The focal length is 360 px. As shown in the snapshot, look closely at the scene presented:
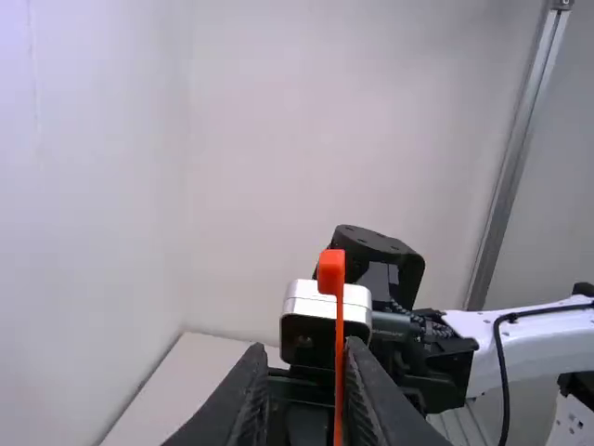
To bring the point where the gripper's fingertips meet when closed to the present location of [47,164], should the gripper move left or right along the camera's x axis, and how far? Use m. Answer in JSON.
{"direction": "left", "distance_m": 0.368}

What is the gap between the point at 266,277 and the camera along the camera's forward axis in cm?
101.9

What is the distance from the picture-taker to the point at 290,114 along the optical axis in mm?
889

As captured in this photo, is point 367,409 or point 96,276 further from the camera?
point 96,276

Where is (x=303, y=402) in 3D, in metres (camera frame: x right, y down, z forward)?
(-0.001, 0.092, 0.189)

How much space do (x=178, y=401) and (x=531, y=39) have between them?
1.129 meters

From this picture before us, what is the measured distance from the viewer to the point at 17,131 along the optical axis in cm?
45.9

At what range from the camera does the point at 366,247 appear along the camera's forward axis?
0.257 meters

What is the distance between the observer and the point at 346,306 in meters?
0.168

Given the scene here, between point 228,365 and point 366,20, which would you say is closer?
point 366,20

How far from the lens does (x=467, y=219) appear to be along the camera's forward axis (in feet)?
3.000

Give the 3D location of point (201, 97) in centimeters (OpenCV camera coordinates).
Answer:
(-25.7, -32.2, 89.8)

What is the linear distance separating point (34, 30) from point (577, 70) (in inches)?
39.50

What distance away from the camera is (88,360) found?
659 millimetres

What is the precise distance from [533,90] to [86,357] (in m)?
1.059

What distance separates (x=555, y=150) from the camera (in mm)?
837

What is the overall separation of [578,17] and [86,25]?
0.943m

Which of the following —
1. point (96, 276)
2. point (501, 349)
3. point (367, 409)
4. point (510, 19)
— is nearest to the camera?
point (367, 409)

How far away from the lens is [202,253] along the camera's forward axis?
40.00 inches

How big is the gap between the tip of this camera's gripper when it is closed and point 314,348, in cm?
8.9

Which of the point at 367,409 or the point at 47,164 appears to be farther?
the point at 47,164

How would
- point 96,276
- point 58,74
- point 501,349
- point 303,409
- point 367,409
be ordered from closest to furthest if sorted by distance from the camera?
point 367,409
point 303,409
point 501,349
point 58,74
point 96,276

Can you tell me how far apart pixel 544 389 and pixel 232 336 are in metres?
0.881

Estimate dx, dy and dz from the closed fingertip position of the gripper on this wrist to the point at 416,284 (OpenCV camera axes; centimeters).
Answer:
(8.6, 1.1, 18.6)

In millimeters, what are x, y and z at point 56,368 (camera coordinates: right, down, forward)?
(-401, 228, 578)

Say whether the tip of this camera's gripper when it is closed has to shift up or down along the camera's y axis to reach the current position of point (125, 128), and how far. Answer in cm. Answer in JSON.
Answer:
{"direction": "up", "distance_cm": 22.0}

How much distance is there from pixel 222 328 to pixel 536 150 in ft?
3.138
